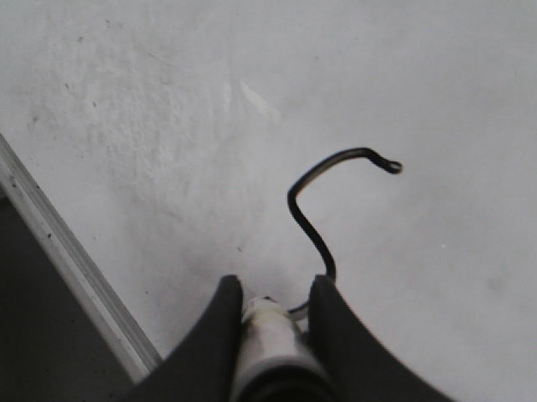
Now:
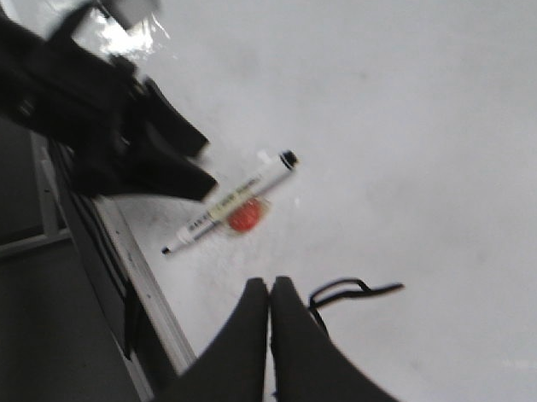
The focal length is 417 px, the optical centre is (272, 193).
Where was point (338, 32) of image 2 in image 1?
out of view
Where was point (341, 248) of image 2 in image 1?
[329, 95]
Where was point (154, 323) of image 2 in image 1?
[55, 267]
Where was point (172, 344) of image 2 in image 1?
[83, 294]
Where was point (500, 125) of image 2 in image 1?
out of view
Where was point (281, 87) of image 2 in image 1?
out of view
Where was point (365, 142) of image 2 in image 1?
out of view
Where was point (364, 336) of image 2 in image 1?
[385, 237]
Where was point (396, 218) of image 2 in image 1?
[425, 15]
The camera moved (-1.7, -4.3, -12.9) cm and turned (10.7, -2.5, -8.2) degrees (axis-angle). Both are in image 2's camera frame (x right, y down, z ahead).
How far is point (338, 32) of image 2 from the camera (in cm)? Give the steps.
Match in image 1: out of view, so can't triangulate
Depth ~ 35.0 cm
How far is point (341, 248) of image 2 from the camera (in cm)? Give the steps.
Match in image 1: (329, 95)
Lens distortion: small
Without the rotation = (329, 95) rotated by (-10.7, 2.5, 8.2) degrees = (354, 184)
Disparity in y = 184 - 248 = -64 px
Pixels from centre = 184 - 193 = -9 px
Depth = (focal length * move down - pixels from centre * move ahead) / disparity = (417 * (-4.3) - (-9) * (-12.9)) / (-64) = (-1793.1 - 116.1) / (-64) = -1909.2 / (-64) = 29.8 cm
